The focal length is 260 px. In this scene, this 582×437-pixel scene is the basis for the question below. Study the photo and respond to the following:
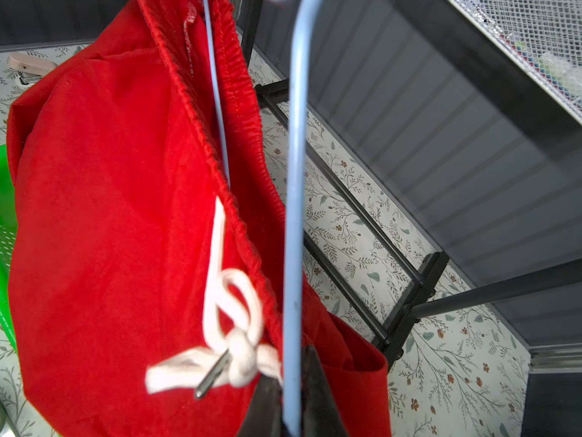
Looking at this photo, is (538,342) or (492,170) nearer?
(492,170)

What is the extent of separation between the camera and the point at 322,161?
0.577m

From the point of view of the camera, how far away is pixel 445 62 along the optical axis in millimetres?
483

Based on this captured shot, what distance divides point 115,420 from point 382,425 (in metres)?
0.165

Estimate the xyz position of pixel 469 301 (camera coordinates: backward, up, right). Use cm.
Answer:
(-37.6, -11.4, 26.6)

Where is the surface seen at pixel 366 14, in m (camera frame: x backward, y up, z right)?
(-0.541, 0.409, 0.162)

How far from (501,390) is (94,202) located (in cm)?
73.4

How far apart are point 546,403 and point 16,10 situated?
128.4cm

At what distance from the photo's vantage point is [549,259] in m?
0.516

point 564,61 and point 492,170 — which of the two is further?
point 492,170

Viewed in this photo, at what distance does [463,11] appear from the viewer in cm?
33.8

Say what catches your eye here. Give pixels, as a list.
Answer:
- light blue hanger [294, 189]
- white drawstring [233, 347]

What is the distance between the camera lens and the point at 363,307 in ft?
1.469

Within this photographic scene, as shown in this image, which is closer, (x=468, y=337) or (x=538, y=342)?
(x=468, y=337)

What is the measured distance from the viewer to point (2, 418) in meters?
0.273

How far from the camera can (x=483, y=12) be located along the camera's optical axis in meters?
0.344

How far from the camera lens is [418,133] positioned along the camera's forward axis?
22.77 inches

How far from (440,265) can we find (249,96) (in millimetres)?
565
